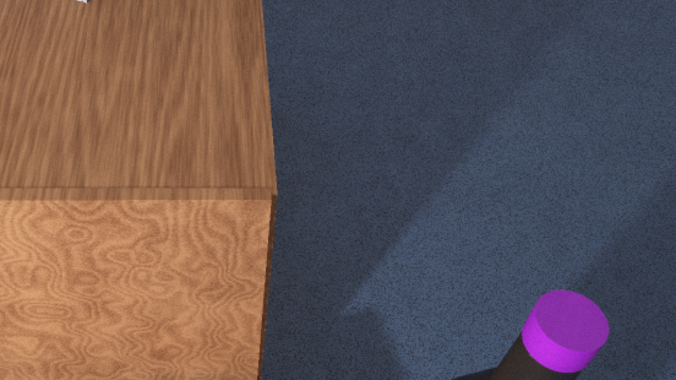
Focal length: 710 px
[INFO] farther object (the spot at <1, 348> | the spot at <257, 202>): spot at <1, 348>
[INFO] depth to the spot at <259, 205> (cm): 37.8
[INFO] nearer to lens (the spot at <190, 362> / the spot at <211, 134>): spot at <211, 134>
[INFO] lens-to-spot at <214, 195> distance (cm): 37.3
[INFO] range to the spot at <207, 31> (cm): 47.4
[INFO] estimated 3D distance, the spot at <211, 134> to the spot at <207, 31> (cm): 10.2
